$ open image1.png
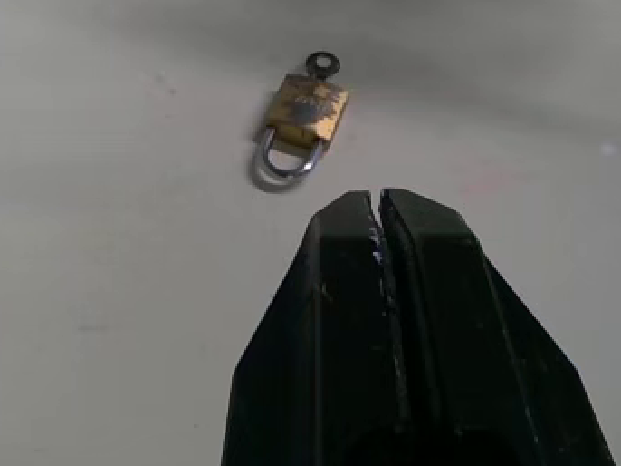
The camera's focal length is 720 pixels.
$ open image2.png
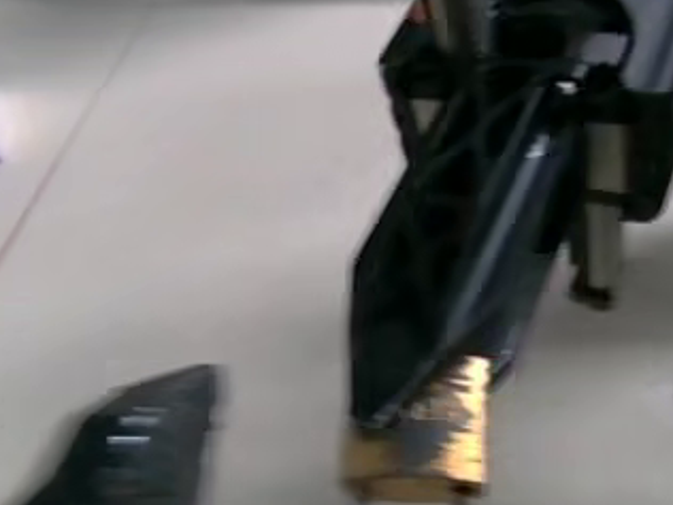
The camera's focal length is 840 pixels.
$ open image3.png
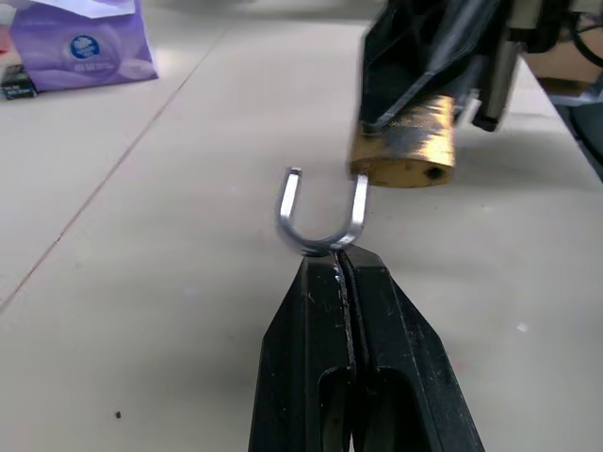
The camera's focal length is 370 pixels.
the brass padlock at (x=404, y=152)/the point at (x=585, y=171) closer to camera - the brass padlock at (x=404, y=152)
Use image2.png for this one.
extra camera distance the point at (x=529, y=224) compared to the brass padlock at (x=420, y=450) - 0.023 m
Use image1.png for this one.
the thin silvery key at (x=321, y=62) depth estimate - 0.247 m
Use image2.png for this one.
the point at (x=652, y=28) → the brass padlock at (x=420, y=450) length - 0.089 m
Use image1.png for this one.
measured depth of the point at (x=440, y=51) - 0.254 m
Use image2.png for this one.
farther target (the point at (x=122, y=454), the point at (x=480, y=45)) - the point at (x=480, y=45)
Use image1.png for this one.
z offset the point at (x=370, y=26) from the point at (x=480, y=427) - 0.198 m
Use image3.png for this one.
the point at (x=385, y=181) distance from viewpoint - 0.087 m
